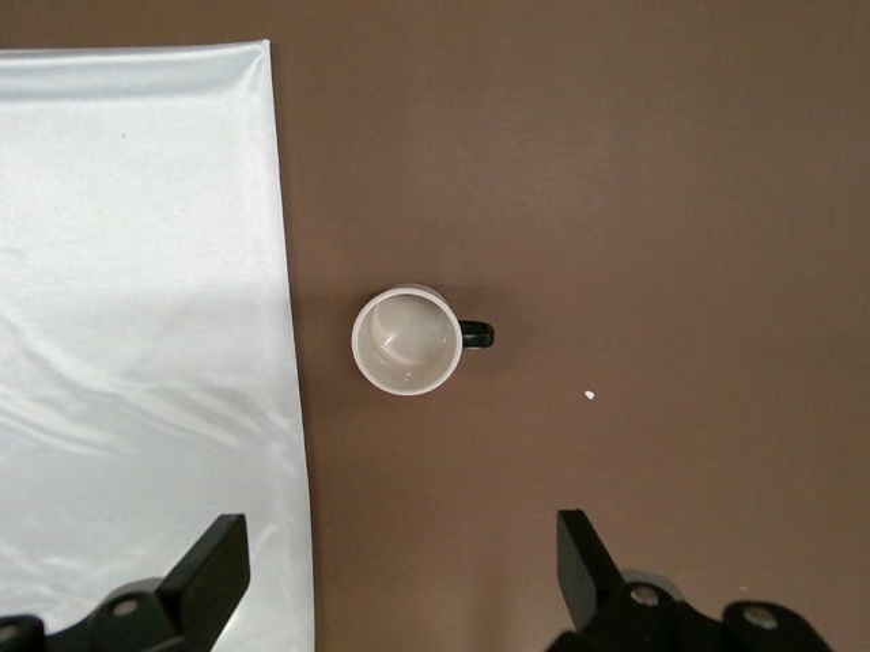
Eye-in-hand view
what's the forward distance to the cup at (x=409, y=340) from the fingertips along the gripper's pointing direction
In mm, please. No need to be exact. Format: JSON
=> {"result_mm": 377}
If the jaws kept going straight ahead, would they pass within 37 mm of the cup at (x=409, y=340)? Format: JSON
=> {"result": true}
